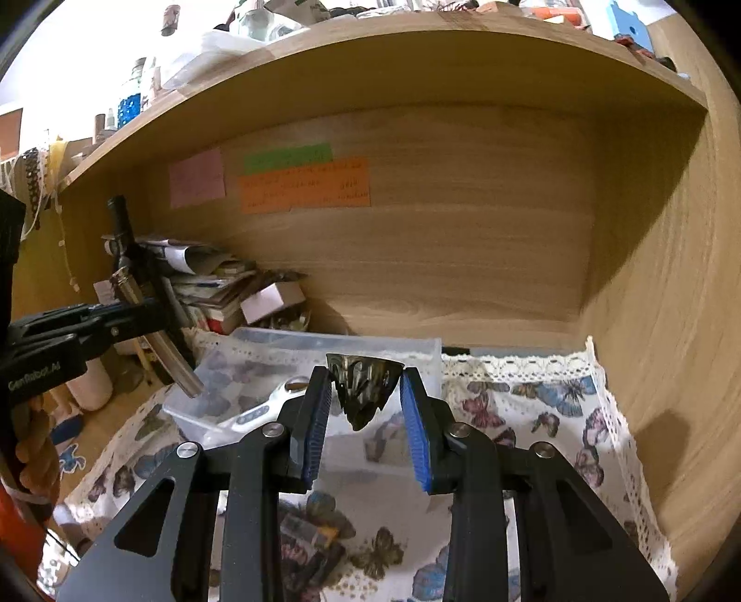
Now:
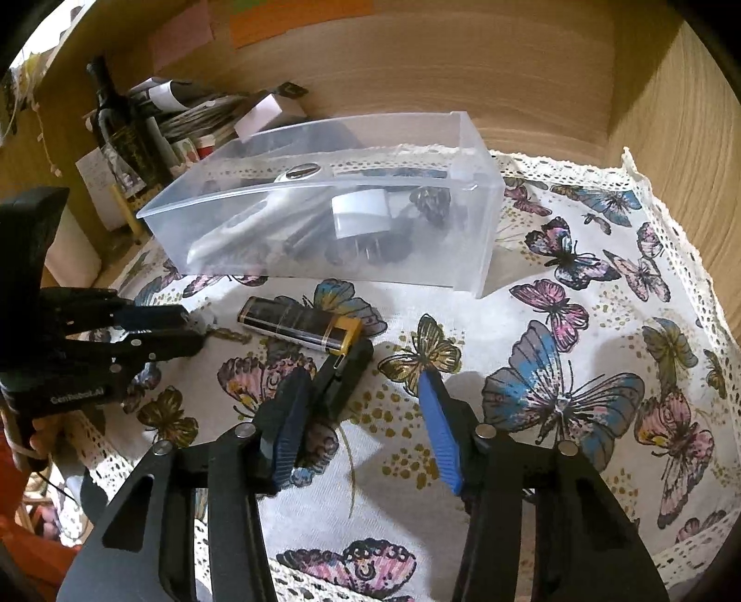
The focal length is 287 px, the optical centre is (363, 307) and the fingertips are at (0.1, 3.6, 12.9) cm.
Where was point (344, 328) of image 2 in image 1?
[326, 534]
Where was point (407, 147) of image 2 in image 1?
[390, 353]
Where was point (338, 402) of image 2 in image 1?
[322, 575]
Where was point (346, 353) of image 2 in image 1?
[328, 549]
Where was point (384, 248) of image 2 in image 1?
[360, 468]
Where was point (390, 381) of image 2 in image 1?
[355, 568]
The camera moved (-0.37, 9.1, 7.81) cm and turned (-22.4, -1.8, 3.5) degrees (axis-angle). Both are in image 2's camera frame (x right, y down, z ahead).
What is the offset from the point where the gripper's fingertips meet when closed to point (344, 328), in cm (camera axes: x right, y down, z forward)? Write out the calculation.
Match in image 1: (326, 534)
Lens distortion: too large to triangulate
Estimated depth ~ 15.2 cm
Right of the camera = (x - centre x) * depth / focal length = (344 - 363) * 15.2 / 287 = -1.0 cm
Down from the camera = (y - centre y) * depth / focal length = (328 - 307) * 15.2 / 287 = 1.1 cm
From the fingertips = (right, down, depth) - fingertips = (-1.0, 1.1, 15.2) - (0.1, 3.6, 12.9) = (-1.1, -2.5, 2.3) cm
If I closed now, would that point be between the fingertips? no
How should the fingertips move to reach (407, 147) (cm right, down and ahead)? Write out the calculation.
Match in image 1: (390, 353)
Lens distortion: too large to triangulate
Estimated depth ~ 28.0 cm
Right of the camera ~ 4.9 cm
Down from the camera ~ -17.8 cm
From the fingertips = (right, down, depth) - fingertips = (4.9, -17.8, 28.0) - (0.1, 3.6, 12.9) = (4.8, -21.4, 15.1) cm
If I closed now, would that point be between the fingertips? no
